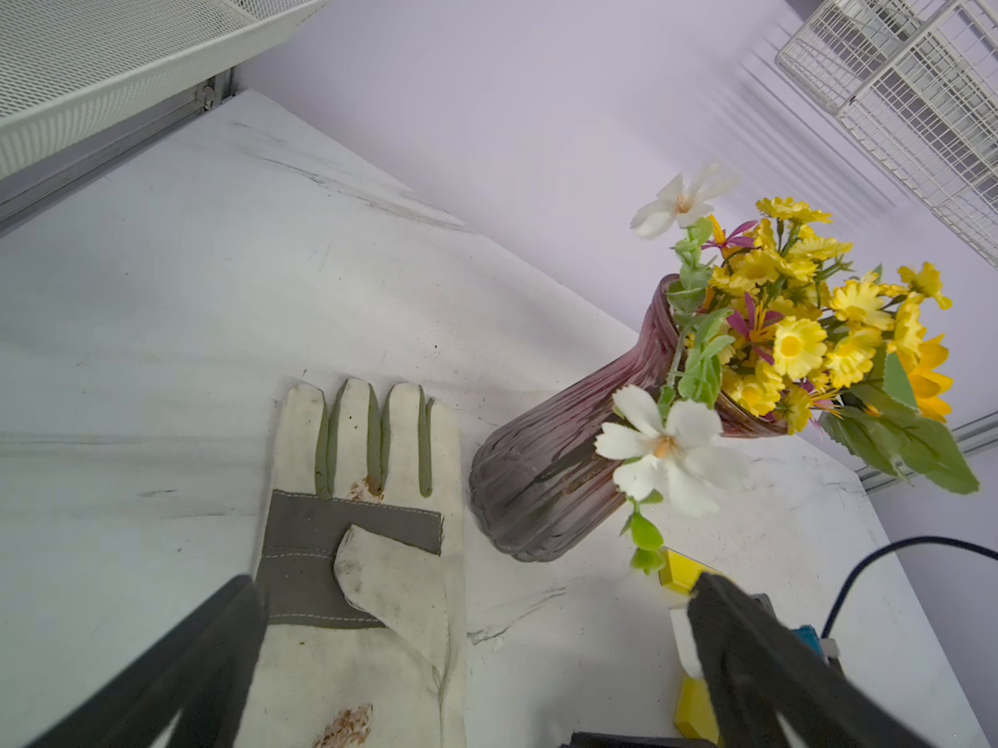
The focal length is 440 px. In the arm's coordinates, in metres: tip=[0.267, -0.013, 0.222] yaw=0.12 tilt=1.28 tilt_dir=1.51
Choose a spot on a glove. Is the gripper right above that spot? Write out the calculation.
Glove: pixel (357, 576)
Going straight down, the gripper lands at: (282, 716)
Error right in the picture: about 0.024 m
Error up in the picture: about 0.066 m
Picture right, in the arm's axes = (cos(yaw), sin(yaw)) = (cos(0.12), sin(0.12)) = (0.993, 0.120)
Picture up, in the arm's axes = (-sin(yaw), cos(yaw)) = (-0.120, 0.993)
Move = error right * picture right + error up * picture up = 0.024 * (0.993, 0.120) + 0.066 * (-0.120, 0.993) = (0.016, 0.068) m
Goal = tip + move = (0.267, -0.013) + (0.016, 0.068) = (0.283, 0.055) m
Distance to move = sqrt(0.016^2 + 0.068^2) = 0.070 m
Lined up (within 0.02 m)? 0.070 >= 0.02, so no
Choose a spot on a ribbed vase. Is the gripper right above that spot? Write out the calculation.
Ribbed vase: pixel (553, 480)
Going straight down, the gripper lands at: (282, 716)
Error right in the picture: about 0.126 m
Error up in the picture: about 0.118 m
Picture right, in the arm's axes = (cos(yaw), sin(yaw)) = (cos(0.12), sin(0.12)) = (0.993, 0.120)
Picture up, in the arm's axes = (-sin(yaw), cos(yaw)) = (-0.120, 0.993)
Move = error right * picture right + error up * picture up = 0.126 * (0.993, 0.120) + 0.118 * (-0.120, 0.993) = (0.111, 0.132) m
Goal = tip + move = (0.267, -0.013) + (0.111, 0.132) = (0.378, 0.119) m
Distance to move = sqrt(0.111^2 + 0.132^2) = 0.172 m
Lined up (within 0.02 m)? 0.172 >= 0.02, so no
